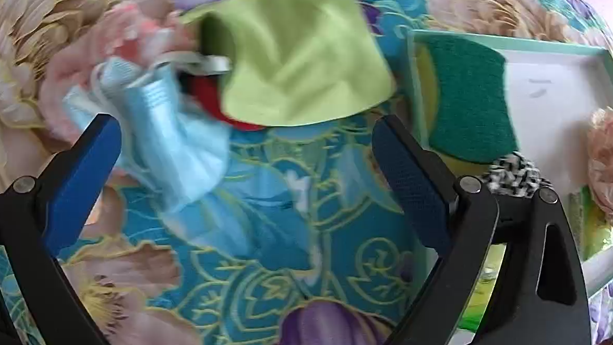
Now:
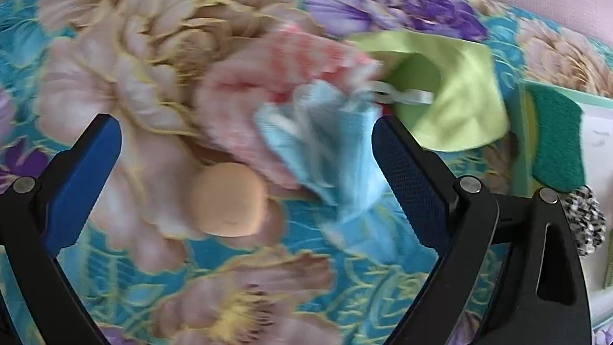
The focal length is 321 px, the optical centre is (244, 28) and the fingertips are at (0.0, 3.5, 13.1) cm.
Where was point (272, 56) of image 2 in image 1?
[87, 38]
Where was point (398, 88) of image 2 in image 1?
[203, 56]
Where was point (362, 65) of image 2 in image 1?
[149, 35]
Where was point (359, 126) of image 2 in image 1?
[142, 103]
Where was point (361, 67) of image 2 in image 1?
[151, 37]
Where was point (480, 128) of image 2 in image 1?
[352, 91]
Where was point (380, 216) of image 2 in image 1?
[225, 203]
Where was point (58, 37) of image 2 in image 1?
out of view
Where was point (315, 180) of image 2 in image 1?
[131, 165]
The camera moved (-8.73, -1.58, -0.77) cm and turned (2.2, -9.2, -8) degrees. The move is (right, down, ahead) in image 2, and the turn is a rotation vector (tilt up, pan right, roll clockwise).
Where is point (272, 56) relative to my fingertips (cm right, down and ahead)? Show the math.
Same point in image 1: (87, 38)
Lens distortion: too large to triangulate
Depth ~ 20.9 cm
Right of the camera = (x - centre x) * depth / focal length = (272 - 244) * 20.9 / 321 = 1.8 cm
Down from the camera = (y - centre y) * depth / focal length = (56 - 28) * 20.9 / 321 = 1.8 cm
Offset = (right, down, depth) - fingertips = (1.8, 1.8, 20.9) - (0.0, 3.5, 13.1) = (1.8, -1.7, 7.8) cm
Between the fingers? no
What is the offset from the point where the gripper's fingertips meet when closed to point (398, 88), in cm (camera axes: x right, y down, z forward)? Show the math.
Same point in image 1: (203, 56)
Lens distortion: too large to triangulate
Depth ~ 17.1 cm
Right of the camera ~ 9.1 cm
Down from the camera ~ 3.5 cm
Offset = (right, down, depth) - fingertips = (9.1, 3.5, 17.1) - (0.0, 3.5, 13.1) = (9.1, 0.0, 4.0) cm
Between the fingers? no
